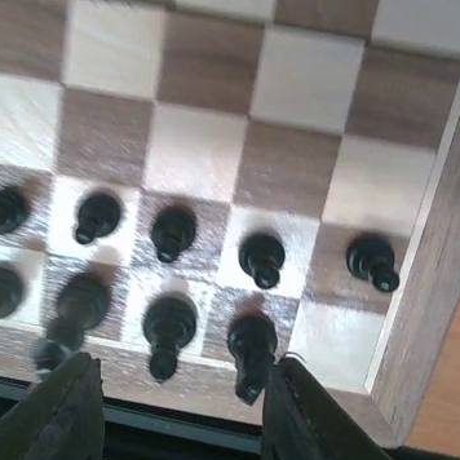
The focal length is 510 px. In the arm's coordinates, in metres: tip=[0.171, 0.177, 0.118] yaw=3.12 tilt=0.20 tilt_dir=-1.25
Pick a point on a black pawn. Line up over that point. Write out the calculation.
Black pawn: pixel (261, 251)
Where the gripper would land: (206, 242)
Gap right in the picture ≈ 0.018 m
Gap up in the picture ≈ 0.000 m
Picture right, in the arm's axes = (cos(yaw), sin(yaw)) = (cos(3.12), sin(3.12)) = (-1.000, 0.022)
Picture up, in the arm's axes = (-sin(yaw), cos(yaw)) = (-0.022, -1.000)
Move = gap right × picture right + gap up × picture up = 0.018 × (-1.000, 0.022) + 0.000 × (-0.022, -1.000) = (-0.018, 0.000) m
Target = tip + move = (0.171, 0.177) + (-0.018, 0.000) = (0.153, 0.177) m
Length of the move = √((-0.018)² + 0.000²) = 0.018 m
Lined up already (within 0.02 m)? 0.018 < 0.02, so yes
